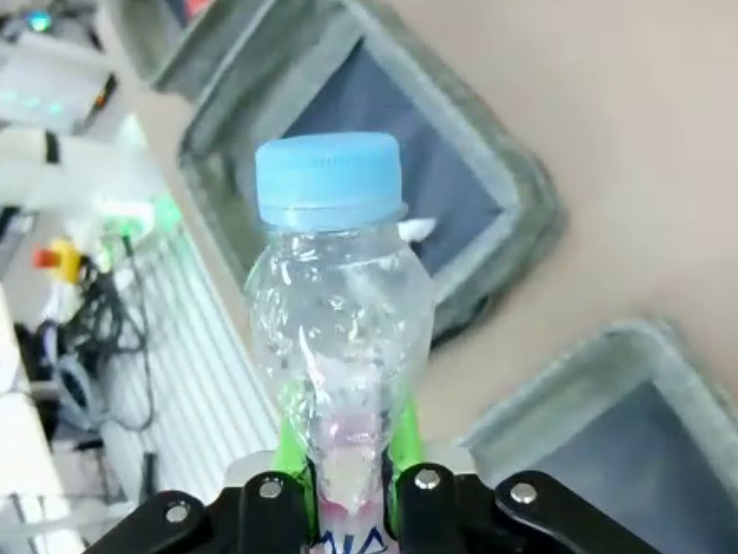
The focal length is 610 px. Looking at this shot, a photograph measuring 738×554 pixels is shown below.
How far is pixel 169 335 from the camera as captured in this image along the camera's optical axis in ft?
2.816

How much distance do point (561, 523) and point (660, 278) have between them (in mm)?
320

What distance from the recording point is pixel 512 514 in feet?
0.323

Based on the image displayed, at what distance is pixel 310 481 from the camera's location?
0.386 feet

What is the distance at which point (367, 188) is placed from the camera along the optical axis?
0.377 ft

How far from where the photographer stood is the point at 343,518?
118 millimetres

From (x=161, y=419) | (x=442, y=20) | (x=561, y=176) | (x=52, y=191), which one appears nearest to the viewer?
(x=561, y=176)

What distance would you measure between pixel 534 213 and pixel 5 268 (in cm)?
300.7

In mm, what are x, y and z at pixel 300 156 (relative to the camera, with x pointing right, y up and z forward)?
(-13, 22, 113)

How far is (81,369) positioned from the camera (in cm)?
93.4

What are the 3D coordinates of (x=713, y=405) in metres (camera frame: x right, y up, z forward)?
(0.184, -0.068, 0.287)

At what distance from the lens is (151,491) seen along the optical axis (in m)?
0.870

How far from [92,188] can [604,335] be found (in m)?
0.731

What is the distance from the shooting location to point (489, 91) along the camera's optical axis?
0.447 meters

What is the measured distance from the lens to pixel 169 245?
0.870 meters

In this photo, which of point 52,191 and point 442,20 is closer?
point 442,20

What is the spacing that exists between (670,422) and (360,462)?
0.311m

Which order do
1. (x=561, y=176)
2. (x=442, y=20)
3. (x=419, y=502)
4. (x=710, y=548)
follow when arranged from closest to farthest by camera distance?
(x=419, y=502) → (x=710, y=548) → (x=561, y=176) → (x=442, y=20)

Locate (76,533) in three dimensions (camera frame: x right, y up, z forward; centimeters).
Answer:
(-46.4, -41.5, 84.9)

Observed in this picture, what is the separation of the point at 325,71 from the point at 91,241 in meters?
0.554

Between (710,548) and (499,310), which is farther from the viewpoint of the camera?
(499,310)

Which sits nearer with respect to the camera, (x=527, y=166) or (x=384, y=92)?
(x=527, y=166)

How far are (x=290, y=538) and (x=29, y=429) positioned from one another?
39.68 inches
